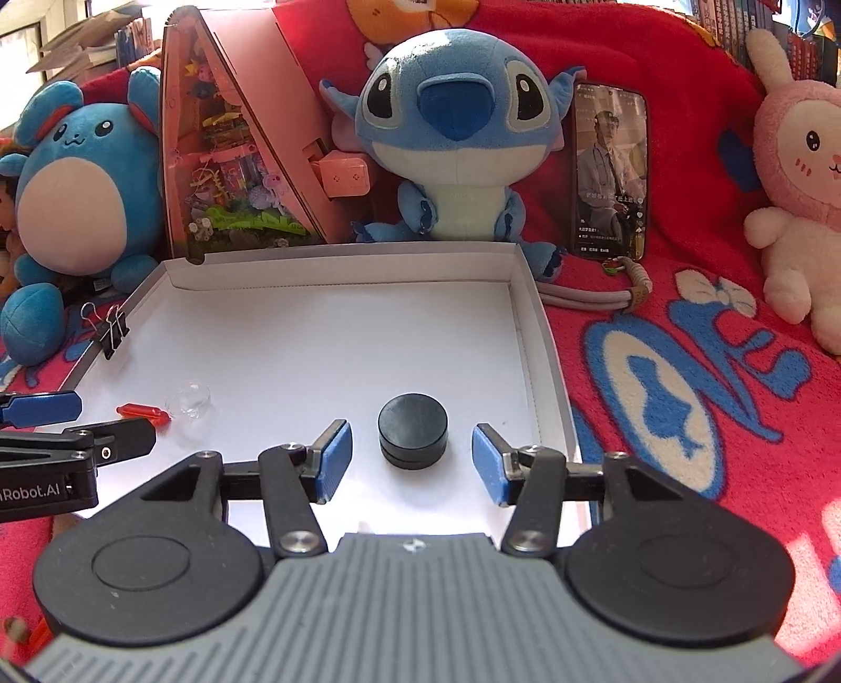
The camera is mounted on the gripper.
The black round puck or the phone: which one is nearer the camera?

the black round puck

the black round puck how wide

0.03 m

